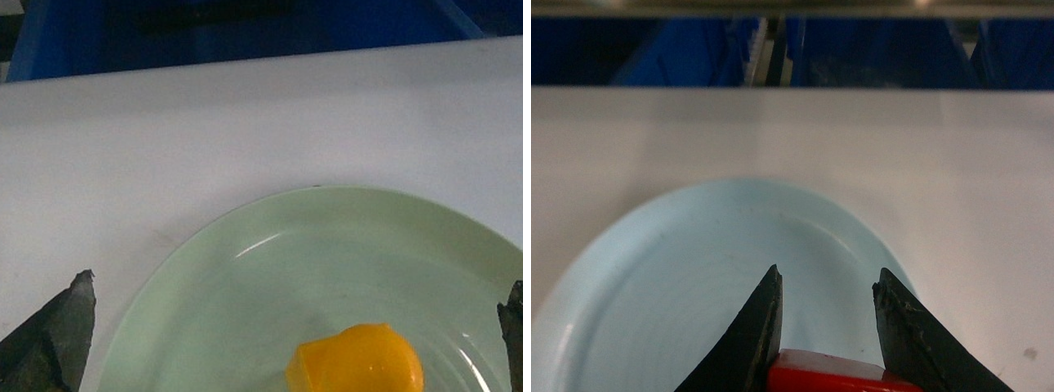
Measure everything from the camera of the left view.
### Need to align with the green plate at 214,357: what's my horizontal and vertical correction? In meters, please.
Jog 0.022 m left and 0.076 m down.

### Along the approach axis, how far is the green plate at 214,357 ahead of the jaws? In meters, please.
Something like 0.053 m.

